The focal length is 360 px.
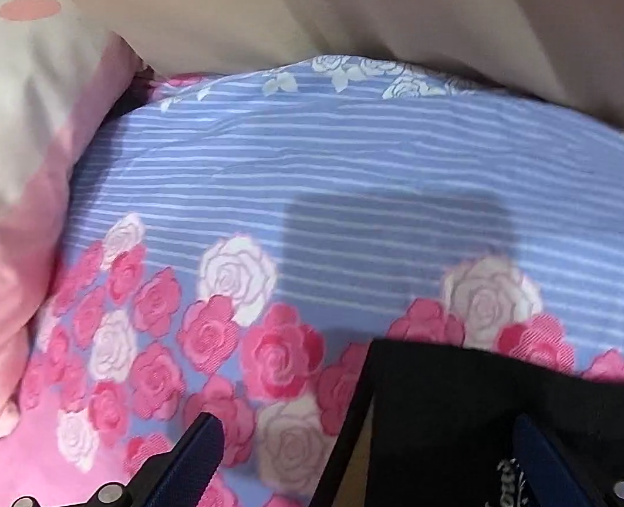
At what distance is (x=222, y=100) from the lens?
8.01 inches

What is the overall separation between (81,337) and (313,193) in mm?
148

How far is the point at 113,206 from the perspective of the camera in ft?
0.671

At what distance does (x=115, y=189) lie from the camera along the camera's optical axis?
0.210 metres

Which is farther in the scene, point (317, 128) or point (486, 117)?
point (317, 128)

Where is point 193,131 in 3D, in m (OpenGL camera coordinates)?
(-0.072, 0.074, -0.202)

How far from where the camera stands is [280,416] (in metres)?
0.122

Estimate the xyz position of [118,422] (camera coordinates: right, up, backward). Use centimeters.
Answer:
(-9.5, -7.4, -14.2)

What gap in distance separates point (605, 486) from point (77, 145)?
306mm

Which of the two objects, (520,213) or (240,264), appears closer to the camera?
(520,213)

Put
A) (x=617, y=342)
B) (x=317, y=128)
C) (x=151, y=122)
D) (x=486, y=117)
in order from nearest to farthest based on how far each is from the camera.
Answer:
(x=617, y=342)
(x=486, y=117)
(x=317, y=128)
(x=151, y=122)

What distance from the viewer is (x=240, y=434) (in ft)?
0.405

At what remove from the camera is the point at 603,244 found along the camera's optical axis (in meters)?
0.111

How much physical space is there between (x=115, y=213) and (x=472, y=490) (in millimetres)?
228

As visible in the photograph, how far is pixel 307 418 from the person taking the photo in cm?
11.9

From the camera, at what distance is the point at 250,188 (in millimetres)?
169

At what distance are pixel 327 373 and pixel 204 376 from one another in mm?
52

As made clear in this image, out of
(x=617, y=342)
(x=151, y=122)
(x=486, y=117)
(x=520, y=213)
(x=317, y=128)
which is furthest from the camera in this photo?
(x=151, y=122)

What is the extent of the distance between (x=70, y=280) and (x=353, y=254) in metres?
0.179

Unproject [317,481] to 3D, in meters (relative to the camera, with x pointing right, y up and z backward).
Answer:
(-0.001, -0.077, -0.108)

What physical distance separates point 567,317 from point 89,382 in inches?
8.67

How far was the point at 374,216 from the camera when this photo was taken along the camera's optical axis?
0.144m

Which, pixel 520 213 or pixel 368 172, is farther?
pixel 368 172
